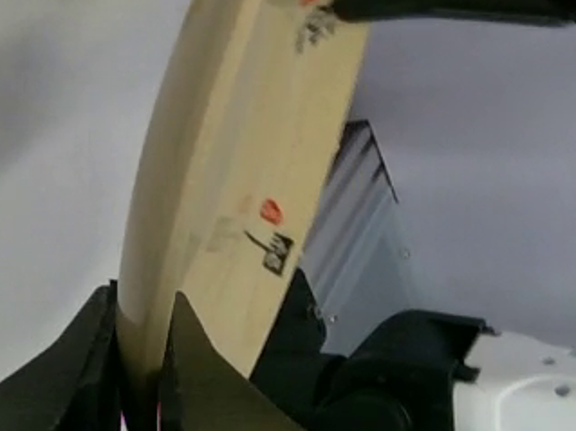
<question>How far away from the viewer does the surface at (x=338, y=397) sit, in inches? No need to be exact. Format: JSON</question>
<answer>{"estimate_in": 15}</answer>
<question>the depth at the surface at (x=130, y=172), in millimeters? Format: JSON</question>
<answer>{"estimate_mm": 392}</answer>
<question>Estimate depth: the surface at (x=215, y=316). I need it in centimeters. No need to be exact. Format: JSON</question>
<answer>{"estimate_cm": 20}</answer>
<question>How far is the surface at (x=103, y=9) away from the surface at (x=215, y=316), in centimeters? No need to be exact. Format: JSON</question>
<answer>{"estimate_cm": 25}</answer>
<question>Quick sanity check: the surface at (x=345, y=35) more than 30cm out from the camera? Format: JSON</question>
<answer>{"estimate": false}</answer>
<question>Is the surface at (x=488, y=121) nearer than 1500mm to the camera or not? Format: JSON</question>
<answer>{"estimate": true}</answer>
